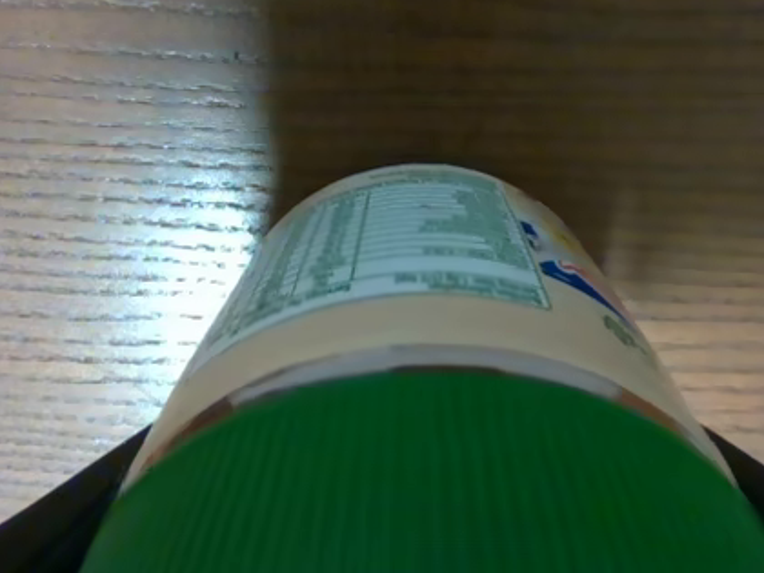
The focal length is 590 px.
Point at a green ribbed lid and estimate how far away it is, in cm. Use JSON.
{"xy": [412, 472], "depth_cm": 4.7}
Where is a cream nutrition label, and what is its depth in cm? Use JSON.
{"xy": [417, 233], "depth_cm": 7.7}
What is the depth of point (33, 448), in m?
0.129
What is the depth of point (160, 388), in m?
0.122
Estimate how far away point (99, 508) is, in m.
0.066
